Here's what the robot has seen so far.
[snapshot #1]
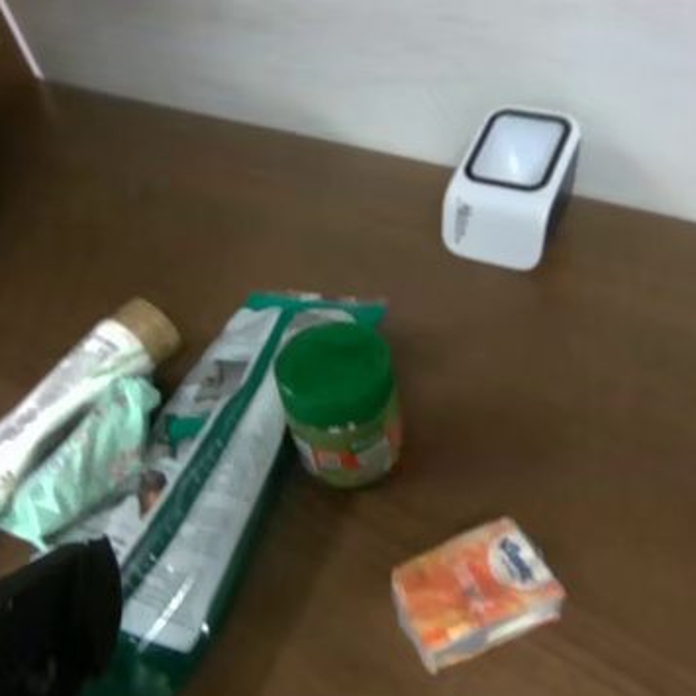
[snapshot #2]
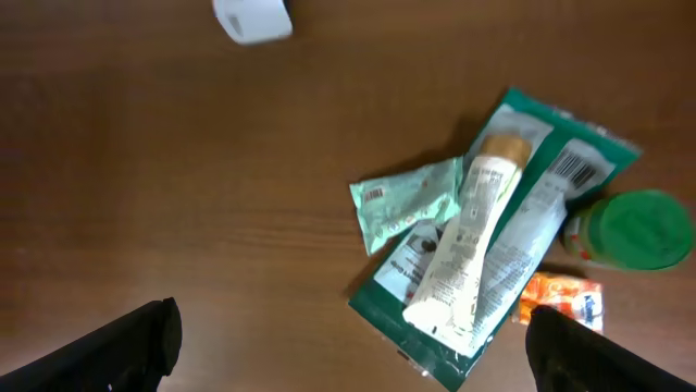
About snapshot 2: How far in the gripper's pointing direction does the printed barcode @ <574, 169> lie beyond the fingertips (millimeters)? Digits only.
250

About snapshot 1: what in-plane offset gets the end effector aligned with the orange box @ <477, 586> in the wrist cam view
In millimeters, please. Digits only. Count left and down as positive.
-30, +172

